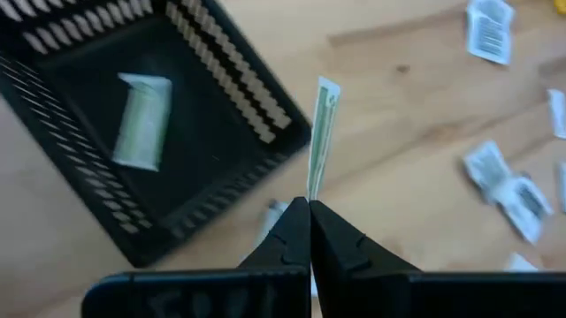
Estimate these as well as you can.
What distance is the surface at 464,133 from the camera at? Use centimetres. 27.8 cm
I want to know how far the black tray seen at 116,140 is from the camera. Use centimetres. 17.7 cm
Work out how far the black tray seen at 116,140 is from the surface at 467,197. Use centimetres. 28.8 cm
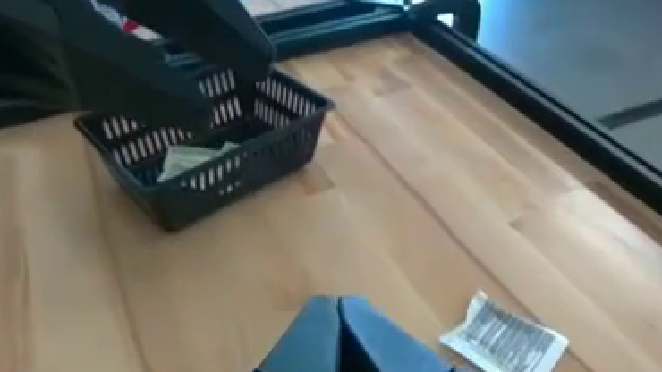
What distance is the surface at 16,358 from the camera at? Use centimetres. 31.2 cm
I want to know how far the packet seen at 507,342 is from the camera. Use centimetres. 32.2 cm
Work out how far the packet seen at 507,342 is from the surface at 444,22. Use centimetres. 39.0 cm
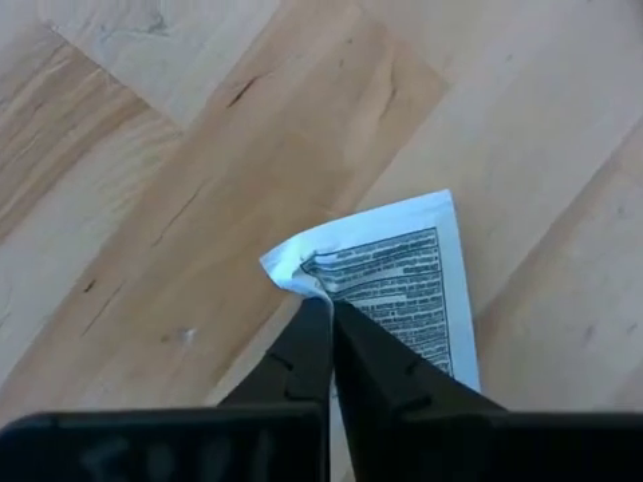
What distance is the packet seen at 303,268 from the camera at? Use centimetres. 10.4 cm
I want to know how far the surface at 422,260 is from the camera. Use centimetres. 10.8 cm
Work out how far the surface at 153,233 is from the packet seen at 303,268. Use centimetres. 3.6 cm
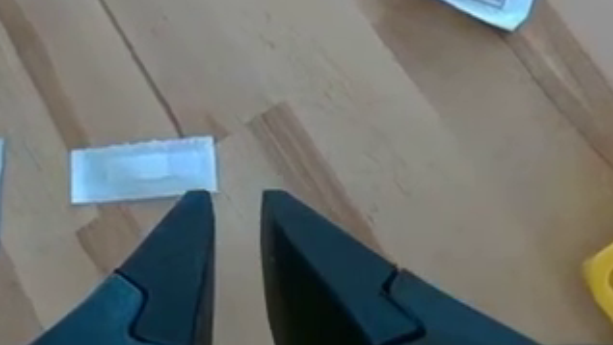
What distance is the surface at 342,24 from the camera at? Use centimetres. 25.1 cm
I want to know how far the surface at 509,257 is from the camera. Use centimetres. 24.1 cm
Work out how far the narrow plain white strip seen at 141,168 is from the surface at 509,257. Use centimetres. 14.0 cm
